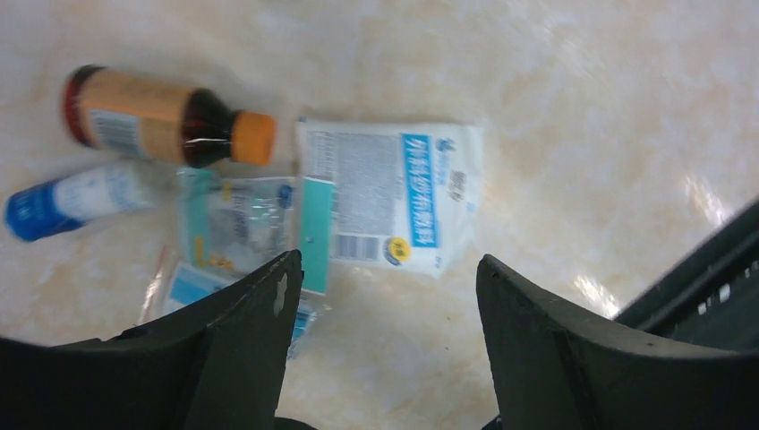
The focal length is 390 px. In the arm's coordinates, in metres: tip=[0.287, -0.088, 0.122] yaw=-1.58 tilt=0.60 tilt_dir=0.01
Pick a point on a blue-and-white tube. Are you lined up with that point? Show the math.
Blue-and-white tube: pixel (81, 198)
Where the gripper would land if lowered vertically: (388, 206)
Gap right in the image ~ -0.174 m
Gap up in the image ~ 0.009 m
Image right, in the arm's axes = (cos(yaw), sin(yaw)) = (cos(-1.58), sin(-1.58)) = (-0.009, -1.000)
Image up, in the arm's axes = (-sin(yaw), cos(yaw)) = (1.000, -0.009)
Move = gap right * image right + gap up * image up = -0.174 * (-0.009, -1.000) + 0.009 * (1.000, -0.009) = (0.011, 0.174) m
New position = tip + move = (0.287, -0.088) + (0.011, 0.174) = (0.298, 0.086) m
Distance to move = sqrt(0.011**2 + 0.174**2) = 0.174 m
Lined up (within 0.02 m)? 0.174 >= 0.02, so no
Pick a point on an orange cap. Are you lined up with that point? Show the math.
Orange cap: pixel (253, 138)
Where the gripper would land if lowered vertically: (388, 206)
Gap right in the image ~ -0.071 m
Gap up in the image ~ 0.043 m
Image right, in the arm's axes = (cos(yaw), sin(yaw)) = (cos(-1.58), sin(-1.58)) = (-0.009, -1.000)
Image up, in the arm's axes = (-sin(yaw), cos(yaw)) = (1.000, -0.009)
Move = gap right * image right + gap up * image up = -0.071 * (-0.009, -1.000) + 0.043 * (1.000, -0.009) = (0.044, 0.071) m
New position = tip + move = (0.287, -0.088) + (0.044, 0.071) = (0.331, -0.017) m
Distance to move = sqrt(0.044**2 + 0.071**2) = 0.084 m
Lined up (within 0.02 m)? 0.084 >= 0.02, so no
